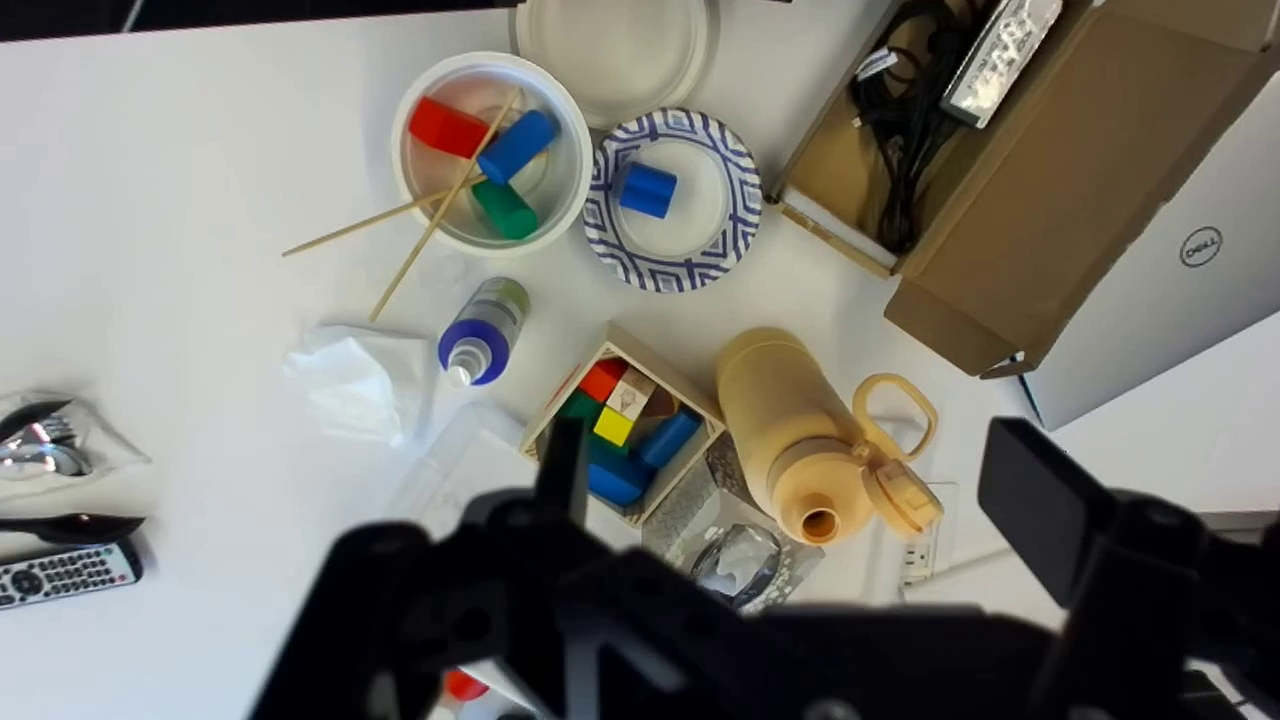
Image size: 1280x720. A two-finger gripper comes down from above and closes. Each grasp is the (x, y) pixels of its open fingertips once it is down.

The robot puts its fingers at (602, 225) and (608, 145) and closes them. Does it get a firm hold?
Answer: No

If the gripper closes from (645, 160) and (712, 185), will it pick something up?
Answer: No

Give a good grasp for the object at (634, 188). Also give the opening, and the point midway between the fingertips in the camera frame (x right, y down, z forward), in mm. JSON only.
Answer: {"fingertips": [[612, 176], [680, 198]], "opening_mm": 59, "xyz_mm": [0, -146, 610]}

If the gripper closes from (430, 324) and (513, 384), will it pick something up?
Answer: Yes

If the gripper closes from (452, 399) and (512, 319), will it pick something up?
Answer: Yes

